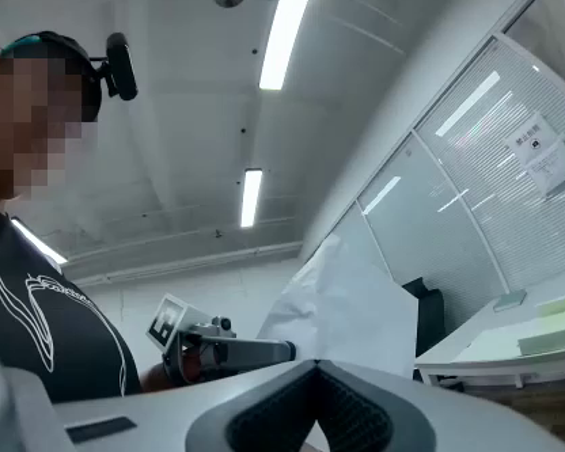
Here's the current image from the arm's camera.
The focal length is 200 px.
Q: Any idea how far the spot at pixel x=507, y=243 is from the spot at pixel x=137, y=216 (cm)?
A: Roughly 544.8 centimetres.
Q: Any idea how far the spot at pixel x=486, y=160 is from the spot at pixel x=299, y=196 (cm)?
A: Roughly 357.8 centimetres.
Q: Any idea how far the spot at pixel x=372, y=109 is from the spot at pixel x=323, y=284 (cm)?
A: Roughly 265.4 centimetres.
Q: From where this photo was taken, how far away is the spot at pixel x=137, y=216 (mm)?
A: About 3966 millimetres from the camera.
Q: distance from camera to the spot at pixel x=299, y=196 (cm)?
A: 446.8 centimetres.
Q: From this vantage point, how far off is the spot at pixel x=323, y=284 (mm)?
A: About 226 millimetres.
